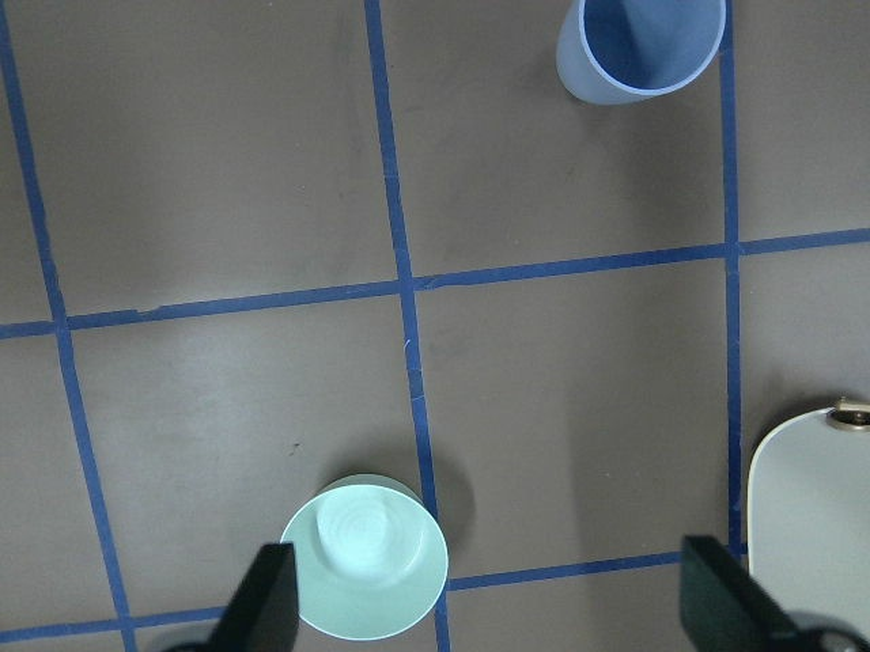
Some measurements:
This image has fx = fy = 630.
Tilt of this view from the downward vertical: 11 deg
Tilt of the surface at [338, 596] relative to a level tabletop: 65 deg
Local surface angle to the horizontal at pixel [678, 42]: 86 deg
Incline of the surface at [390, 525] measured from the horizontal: 5 deg
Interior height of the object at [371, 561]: 1.6 inches
